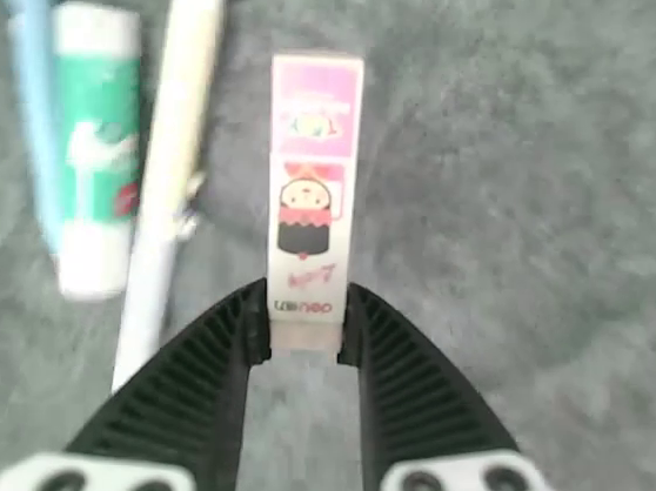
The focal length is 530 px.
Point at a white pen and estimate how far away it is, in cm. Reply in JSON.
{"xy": [176, 111], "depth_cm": 15.3}
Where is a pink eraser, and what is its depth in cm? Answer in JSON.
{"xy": [318, 169], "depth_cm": 11.5}
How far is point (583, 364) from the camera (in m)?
0.191
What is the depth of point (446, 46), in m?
0.163
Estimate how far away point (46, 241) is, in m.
0.177
